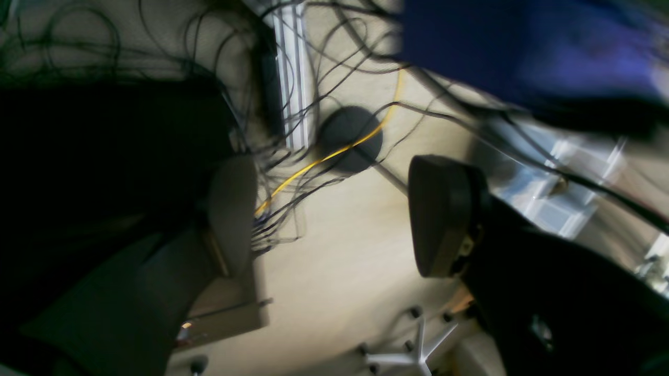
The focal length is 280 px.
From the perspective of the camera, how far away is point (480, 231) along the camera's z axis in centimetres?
7.1

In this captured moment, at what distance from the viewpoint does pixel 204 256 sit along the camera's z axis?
78mm

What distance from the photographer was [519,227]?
66 mm

